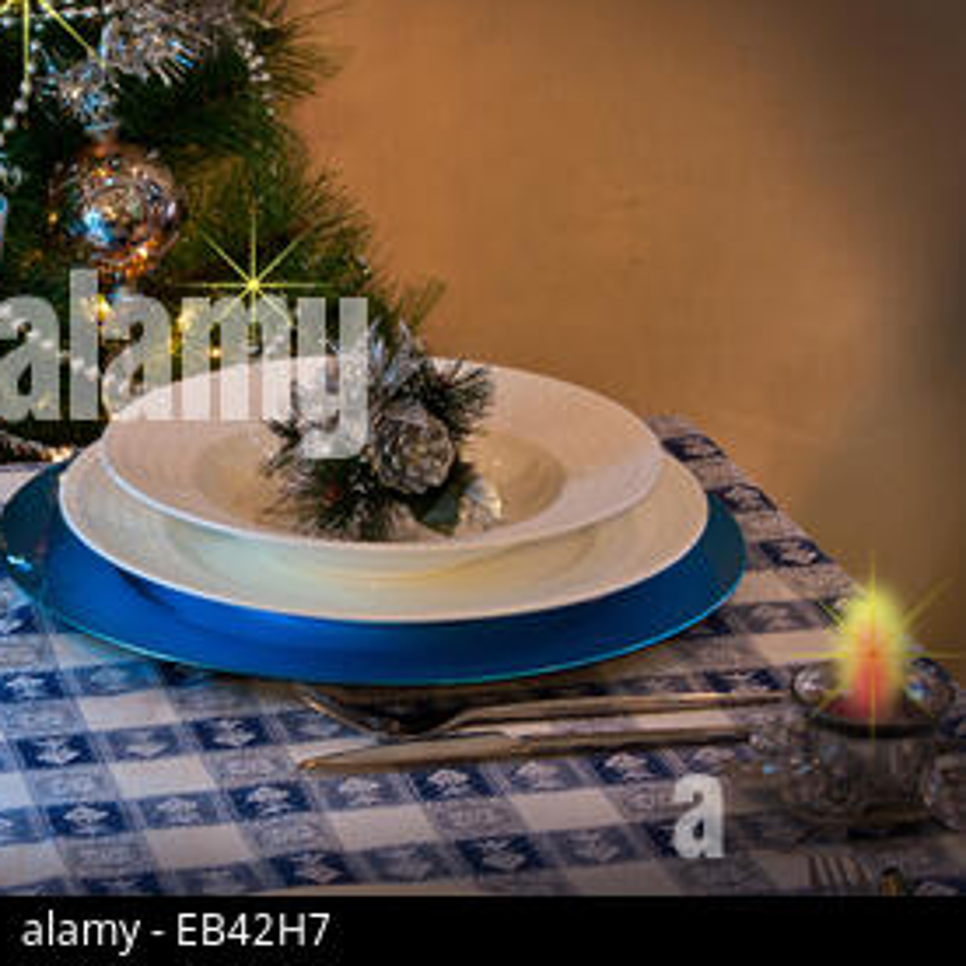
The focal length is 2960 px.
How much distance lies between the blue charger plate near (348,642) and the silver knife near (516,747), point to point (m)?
0.10 m.
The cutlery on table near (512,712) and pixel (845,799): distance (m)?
0.14 m.
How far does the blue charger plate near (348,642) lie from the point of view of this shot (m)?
1.24 m.
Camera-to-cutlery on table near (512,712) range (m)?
1.20 m.
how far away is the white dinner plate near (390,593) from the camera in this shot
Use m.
1.26 m.
